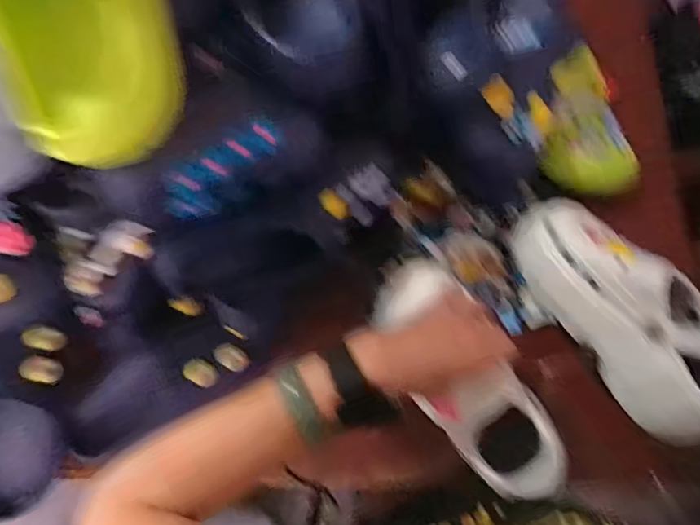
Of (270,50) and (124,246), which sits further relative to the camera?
(124,246)

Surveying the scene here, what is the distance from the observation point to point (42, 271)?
1.580 feet

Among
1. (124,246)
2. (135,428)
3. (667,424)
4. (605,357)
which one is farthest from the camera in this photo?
(135,428)

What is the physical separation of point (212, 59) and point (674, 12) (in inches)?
58.60

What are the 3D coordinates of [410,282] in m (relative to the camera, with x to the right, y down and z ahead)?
(0.062, 0.020, 0.485)

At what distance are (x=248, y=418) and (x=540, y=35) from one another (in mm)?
466

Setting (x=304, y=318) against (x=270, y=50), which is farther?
(x=304, y=318)

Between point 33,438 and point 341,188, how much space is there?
415mm

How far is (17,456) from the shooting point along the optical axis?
51.6 centimetres

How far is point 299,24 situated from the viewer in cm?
42.8

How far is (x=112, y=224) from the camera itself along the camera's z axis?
0.488 metres

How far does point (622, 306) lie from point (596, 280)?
0.033m

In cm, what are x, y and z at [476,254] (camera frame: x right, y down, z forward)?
(15.7, -1.0, 58.6)

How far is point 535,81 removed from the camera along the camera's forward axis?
0.501 metres

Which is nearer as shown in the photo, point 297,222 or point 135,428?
point 297,222

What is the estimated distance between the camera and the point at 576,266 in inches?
18.02

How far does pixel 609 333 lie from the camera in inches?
17.06

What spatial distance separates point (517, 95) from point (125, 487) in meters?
0.492

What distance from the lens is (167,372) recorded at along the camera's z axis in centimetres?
54.2

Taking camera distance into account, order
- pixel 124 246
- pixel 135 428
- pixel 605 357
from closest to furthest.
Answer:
1. pixel 605 357
2. pixel 124 246
3. pixel 135 428

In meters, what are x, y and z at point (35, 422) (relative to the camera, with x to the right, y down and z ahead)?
(-0.328, 0.168, 0.522)

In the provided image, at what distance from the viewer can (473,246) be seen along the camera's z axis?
590 millimetres

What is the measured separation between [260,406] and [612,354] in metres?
0.320
